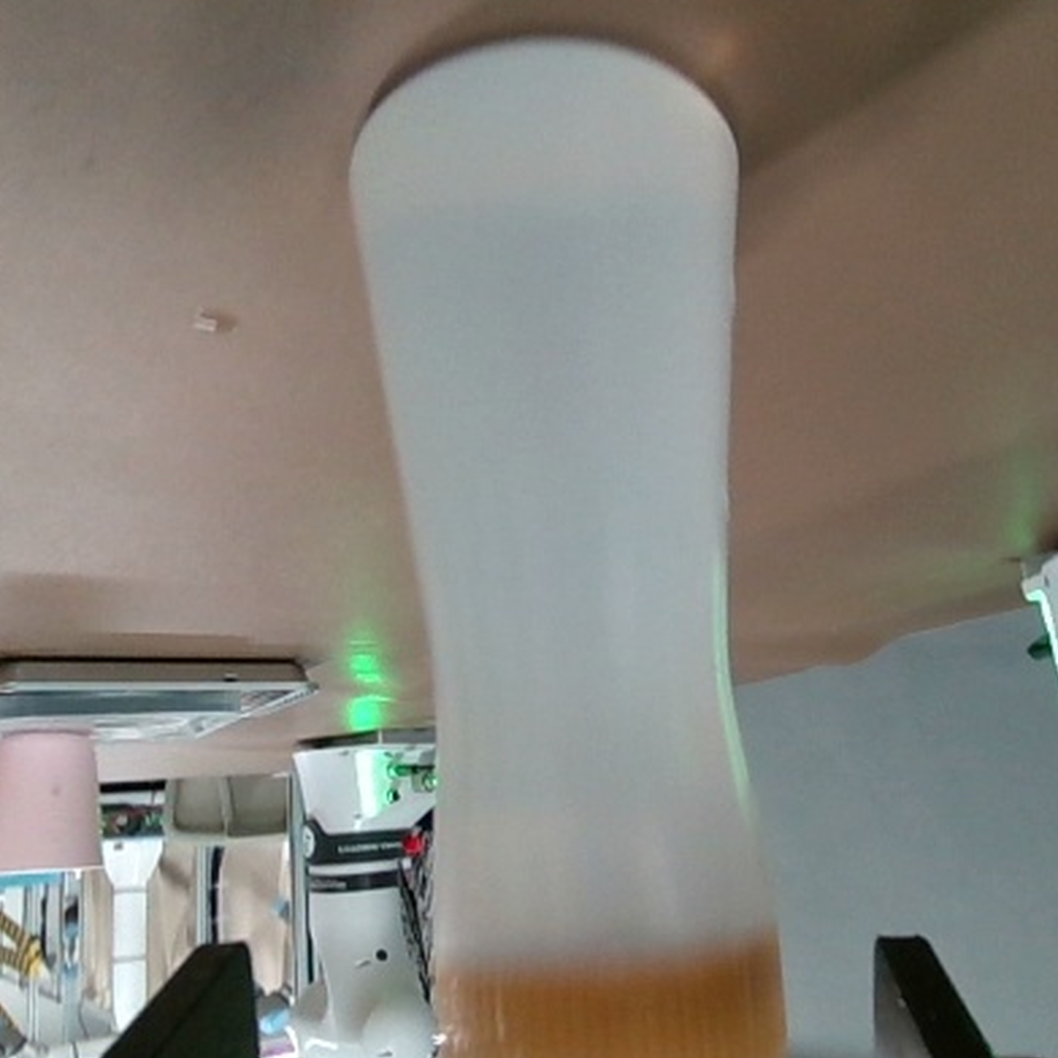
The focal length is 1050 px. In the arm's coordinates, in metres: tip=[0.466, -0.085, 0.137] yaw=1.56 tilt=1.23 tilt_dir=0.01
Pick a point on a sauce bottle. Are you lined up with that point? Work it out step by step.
Sauce bottle: at (561, 566)
Where the gripper would land, going straight down: (523, 161)
Error right in the picture ≈ 0.005 m
Error up in the picture ≈ 0.024 m, ignoring height (the point only appears below the landing spot because of the viewpoint)
Picture right, in the arm's axes = (cos(yaw), sin(yaw)) = (cos(1.56), sin(1.56)) = (0.011, 1.000)
Picture up, in the arm's axes = (-sin(yaw), cos(yaw)) = (-1.000, 0.011)
Move = error right * picture right + error up * picture up = 0.005 * (0.011, 1.000) + 0.024 * (-1.000, 0.011) = (-0.024, 0.005) m
Target = tip + move = (0.466, -0.085) + (-0.024, 0.005) = (0.442, -0.080) m
Length of the move = sqrt((-0.024)^2 + 0.005^2) = 0.025 m
Lined up (within 0.02 m)? 0.025 >= 0.02, so no
